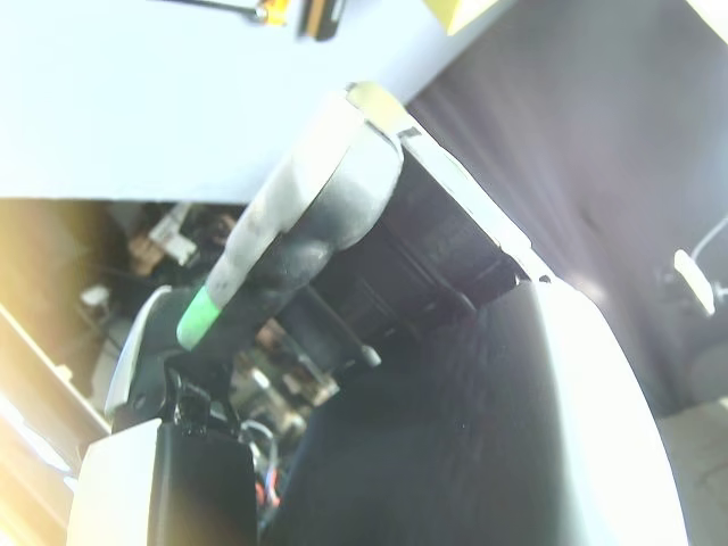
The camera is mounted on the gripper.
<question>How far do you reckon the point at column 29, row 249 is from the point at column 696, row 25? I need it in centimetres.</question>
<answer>149.6 cm</answer>
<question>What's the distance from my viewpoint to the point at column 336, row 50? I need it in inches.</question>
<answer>16.1 in</answer>
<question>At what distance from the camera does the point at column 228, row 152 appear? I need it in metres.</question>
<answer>0.438 m</answer>
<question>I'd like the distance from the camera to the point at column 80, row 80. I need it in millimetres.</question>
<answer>229 mm</answer>
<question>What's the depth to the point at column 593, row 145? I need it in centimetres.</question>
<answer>68.9 cm</answer>
